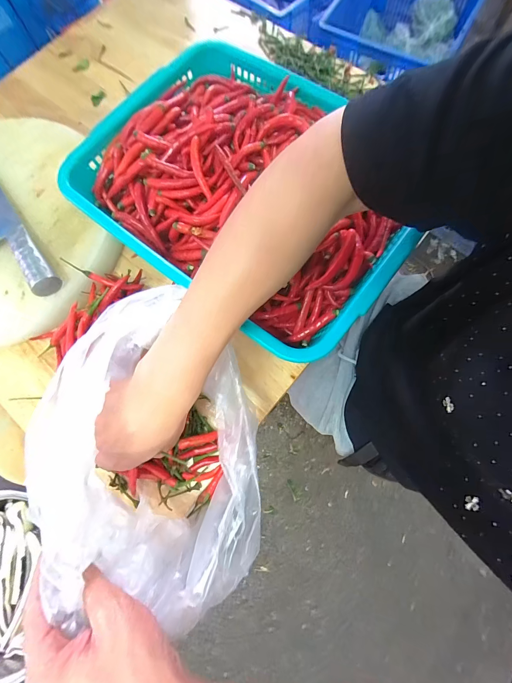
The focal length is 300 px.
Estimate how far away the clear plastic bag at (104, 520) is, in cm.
30.5
